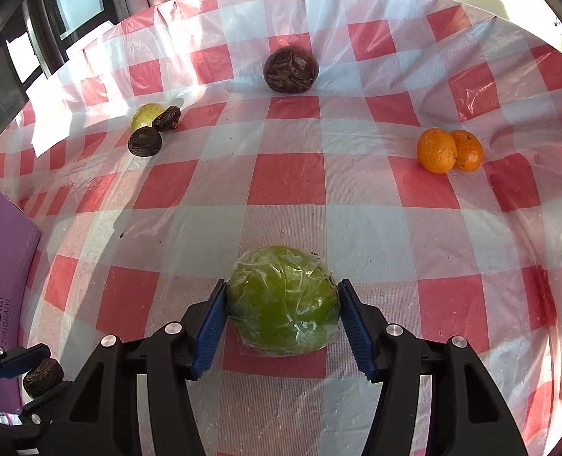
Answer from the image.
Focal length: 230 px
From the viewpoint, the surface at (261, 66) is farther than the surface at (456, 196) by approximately 10.3 centimetres.
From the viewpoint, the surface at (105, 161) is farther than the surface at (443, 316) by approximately 12.9 centimetres.
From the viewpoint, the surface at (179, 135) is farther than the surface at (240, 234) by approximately 7.7 centimetres.
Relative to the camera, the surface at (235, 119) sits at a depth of 22.9 centimetres.
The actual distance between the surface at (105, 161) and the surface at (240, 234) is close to 24.6 centimetres.
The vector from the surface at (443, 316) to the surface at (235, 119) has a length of 25.8 centimetres.
